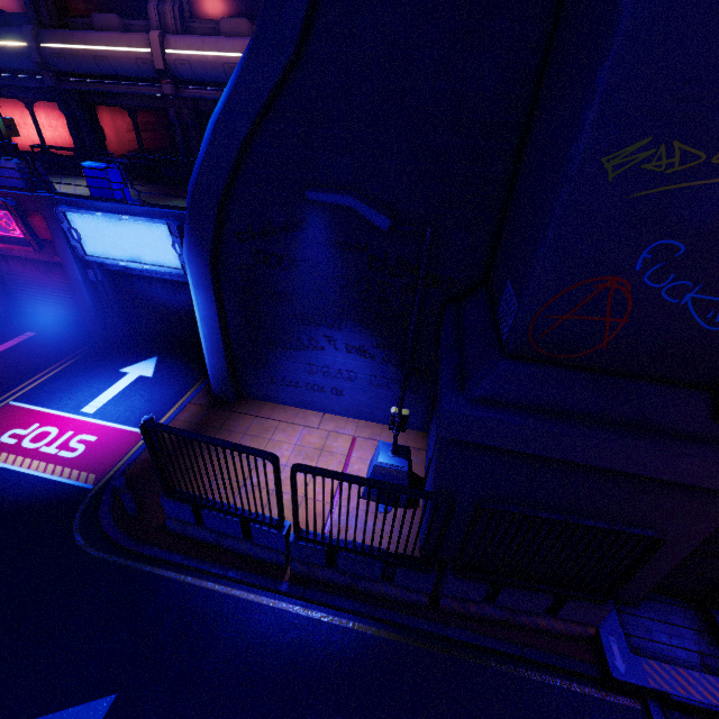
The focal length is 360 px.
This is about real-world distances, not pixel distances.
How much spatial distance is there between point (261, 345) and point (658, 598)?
985 centimetres

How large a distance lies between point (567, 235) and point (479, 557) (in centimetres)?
578

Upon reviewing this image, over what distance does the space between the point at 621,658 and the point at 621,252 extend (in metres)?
6.27

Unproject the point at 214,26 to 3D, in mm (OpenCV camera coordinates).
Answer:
(-5017, -11488, 12398)

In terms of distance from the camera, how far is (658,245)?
3.81 metres

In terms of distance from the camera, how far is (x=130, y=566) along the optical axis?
266 inches

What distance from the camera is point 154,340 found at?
13.2 m

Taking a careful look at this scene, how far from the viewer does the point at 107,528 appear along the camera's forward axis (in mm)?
7125

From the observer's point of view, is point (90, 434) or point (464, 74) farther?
point (90, 434)

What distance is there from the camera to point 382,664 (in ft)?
18.9

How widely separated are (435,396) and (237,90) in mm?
7466

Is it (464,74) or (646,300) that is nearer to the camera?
(646,300)

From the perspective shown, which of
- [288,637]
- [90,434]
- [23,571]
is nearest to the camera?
[288,637]

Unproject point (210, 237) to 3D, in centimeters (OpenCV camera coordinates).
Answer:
(-321, -263, 775)

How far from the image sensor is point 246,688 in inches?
214

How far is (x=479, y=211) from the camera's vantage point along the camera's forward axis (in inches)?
263

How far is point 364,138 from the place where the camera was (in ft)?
21.1

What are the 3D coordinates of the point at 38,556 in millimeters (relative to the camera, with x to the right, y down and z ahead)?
(-6064, 3728, 6797)

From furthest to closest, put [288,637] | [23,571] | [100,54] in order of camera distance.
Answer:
[100,54]
[23,571]
[288,637]

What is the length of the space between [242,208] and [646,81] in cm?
672

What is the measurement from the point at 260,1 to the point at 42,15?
27.1 feet

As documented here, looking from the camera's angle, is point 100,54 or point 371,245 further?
point 100,54

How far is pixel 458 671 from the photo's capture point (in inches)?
227
